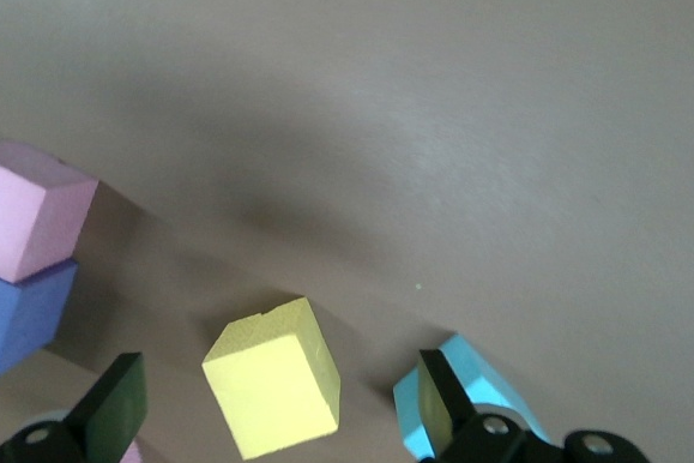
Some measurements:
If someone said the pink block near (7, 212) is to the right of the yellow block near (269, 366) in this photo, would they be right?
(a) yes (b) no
(b)

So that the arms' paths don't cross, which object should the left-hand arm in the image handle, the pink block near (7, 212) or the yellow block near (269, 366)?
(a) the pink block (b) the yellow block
(a)

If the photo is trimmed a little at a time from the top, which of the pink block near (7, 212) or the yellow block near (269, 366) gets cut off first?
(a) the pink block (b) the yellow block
(a)

